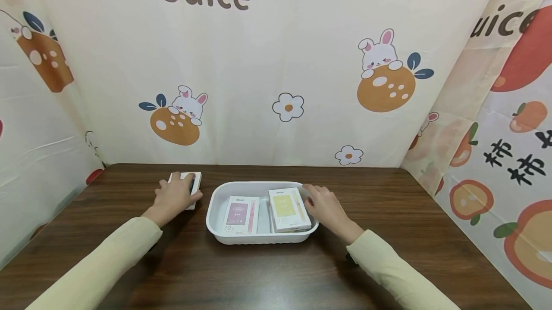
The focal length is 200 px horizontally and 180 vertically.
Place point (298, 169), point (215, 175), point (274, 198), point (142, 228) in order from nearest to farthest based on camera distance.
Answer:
point (142, 228) < point (274, 198) < point (215, 175) < point (298, 169)

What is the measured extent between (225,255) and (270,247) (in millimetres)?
97

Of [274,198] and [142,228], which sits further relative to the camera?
[274,198]

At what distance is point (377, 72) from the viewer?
49.7cm

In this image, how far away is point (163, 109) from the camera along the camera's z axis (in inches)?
20.50

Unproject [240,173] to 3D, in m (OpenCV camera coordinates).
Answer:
(-0.112, 0.065, 0.638)

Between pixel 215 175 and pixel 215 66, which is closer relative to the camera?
pixel 215 66

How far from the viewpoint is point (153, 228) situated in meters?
0.340

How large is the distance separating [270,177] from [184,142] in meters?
0.282

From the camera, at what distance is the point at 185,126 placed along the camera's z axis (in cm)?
54.7

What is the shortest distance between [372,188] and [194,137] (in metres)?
0.565

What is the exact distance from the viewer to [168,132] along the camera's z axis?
0.567m

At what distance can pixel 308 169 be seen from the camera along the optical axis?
2.280ft

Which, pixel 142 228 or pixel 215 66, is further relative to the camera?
pixel 215 66

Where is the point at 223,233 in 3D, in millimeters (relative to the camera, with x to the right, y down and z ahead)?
(-112, 185, 430)

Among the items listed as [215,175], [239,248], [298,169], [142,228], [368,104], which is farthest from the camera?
[298,169]

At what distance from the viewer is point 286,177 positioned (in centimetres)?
63.8

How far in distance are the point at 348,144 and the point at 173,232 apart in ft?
1.810

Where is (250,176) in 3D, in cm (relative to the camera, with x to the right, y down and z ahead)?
(-8.0, 7.3, 62.9)

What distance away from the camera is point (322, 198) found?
43.1 cm

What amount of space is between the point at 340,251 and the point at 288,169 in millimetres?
323

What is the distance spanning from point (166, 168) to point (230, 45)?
45.9cm

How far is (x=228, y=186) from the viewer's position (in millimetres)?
508
